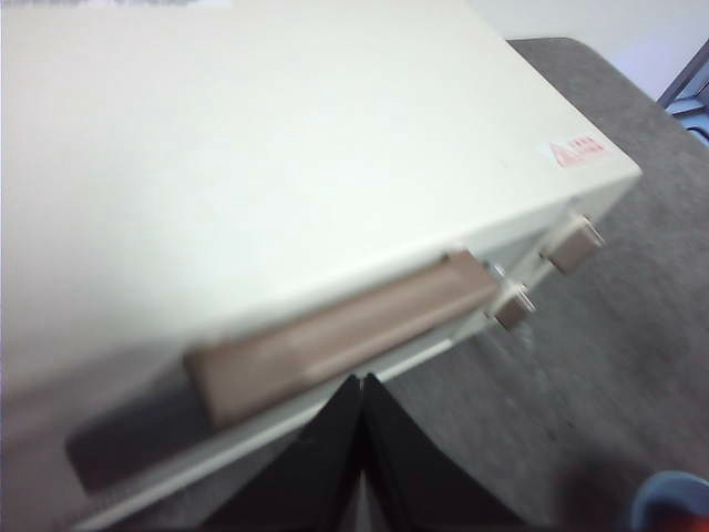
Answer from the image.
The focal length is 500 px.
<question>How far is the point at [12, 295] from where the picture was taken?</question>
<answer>~14.9 cm</answer>
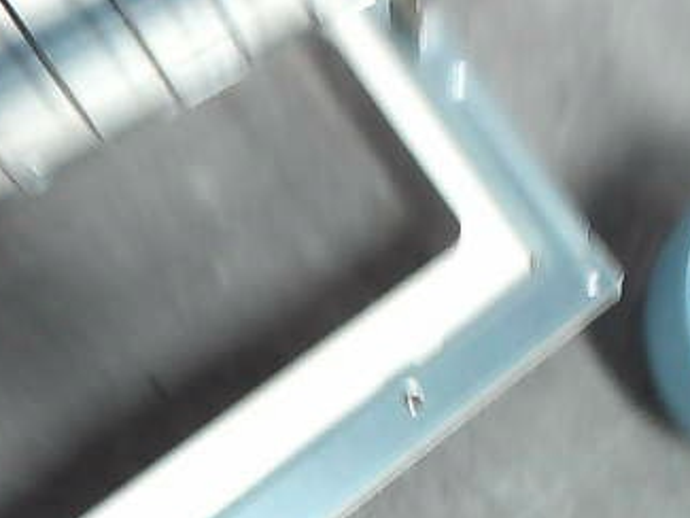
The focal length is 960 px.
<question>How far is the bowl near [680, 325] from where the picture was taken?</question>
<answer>~31.8 cm</answer>
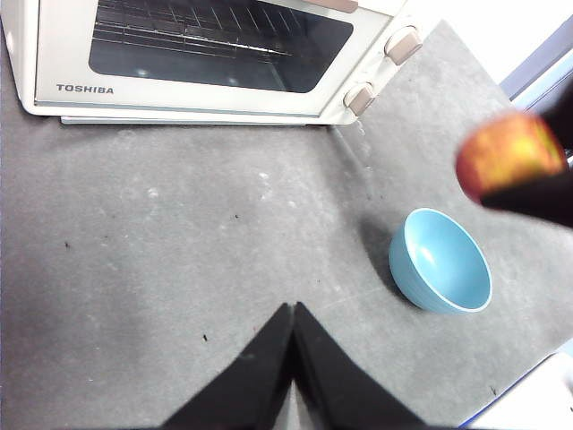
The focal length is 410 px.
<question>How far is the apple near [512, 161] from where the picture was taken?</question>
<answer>~20.6 cm</answer>
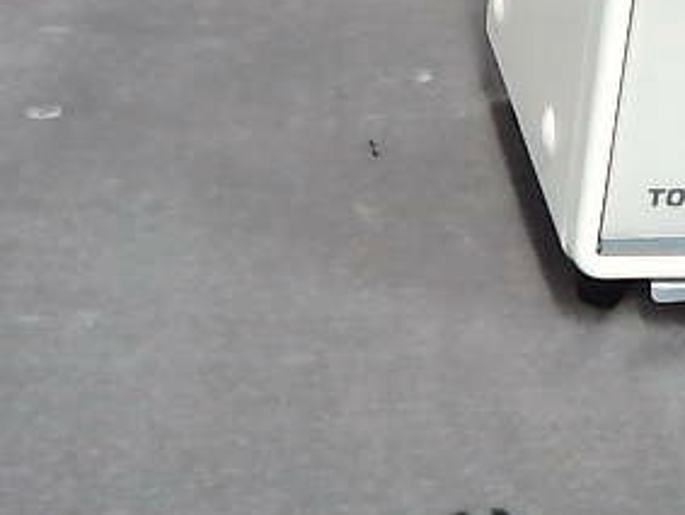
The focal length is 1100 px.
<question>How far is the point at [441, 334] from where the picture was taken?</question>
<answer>~35.9 cm</answer>
